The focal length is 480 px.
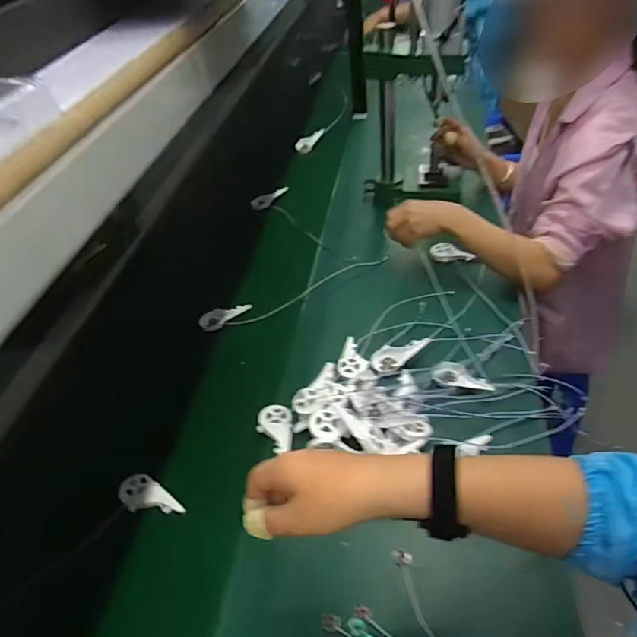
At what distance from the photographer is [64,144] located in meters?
0.318

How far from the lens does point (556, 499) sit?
0.307m

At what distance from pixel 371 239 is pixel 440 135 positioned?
10.76 inches

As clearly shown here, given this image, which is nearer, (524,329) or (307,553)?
(307,553)

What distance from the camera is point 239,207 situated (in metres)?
1.371

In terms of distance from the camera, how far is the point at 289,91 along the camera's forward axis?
1.724 metres

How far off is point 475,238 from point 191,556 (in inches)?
25.44

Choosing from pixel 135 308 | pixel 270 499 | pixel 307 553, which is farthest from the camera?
pixel 135 308

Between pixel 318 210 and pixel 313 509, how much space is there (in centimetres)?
89.2

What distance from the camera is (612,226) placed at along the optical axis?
78.5 centimetres

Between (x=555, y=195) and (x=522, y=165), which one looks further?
(x=522, y=165)

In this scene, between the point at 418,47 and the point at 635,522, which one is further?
the point at 418,47

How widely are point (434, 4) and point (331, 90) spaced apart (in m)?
0.871

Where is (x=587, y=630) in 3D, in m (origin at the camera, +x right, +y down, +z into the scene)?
(0.286, 0.330, 0.436)

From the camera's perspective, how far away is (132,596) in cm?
54.4

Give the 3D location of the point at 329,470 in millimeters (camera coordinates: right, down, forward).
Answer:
(8, 112, 338)

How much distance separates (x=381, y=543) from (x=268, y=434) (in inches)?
8.84

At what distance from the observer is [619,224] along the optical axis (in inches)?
30.86

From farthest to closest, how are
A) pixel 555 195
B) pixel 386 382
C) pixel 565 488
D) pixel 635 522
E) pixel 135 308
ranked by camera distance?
1. pixel 135 308
2. pixel 555 195
3. pixel 386 382
4. pixel 565 488
5. pixel 635 522

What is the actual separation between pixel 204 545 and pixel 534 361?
54.4 cm

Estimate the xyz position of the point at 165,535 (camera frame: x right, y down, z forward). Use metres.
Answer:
(-0.192, 0.275, 0.588)

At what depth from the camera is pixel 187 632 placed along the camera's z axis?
1.686ft

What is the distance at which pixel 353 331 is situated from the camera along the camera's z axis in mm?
811
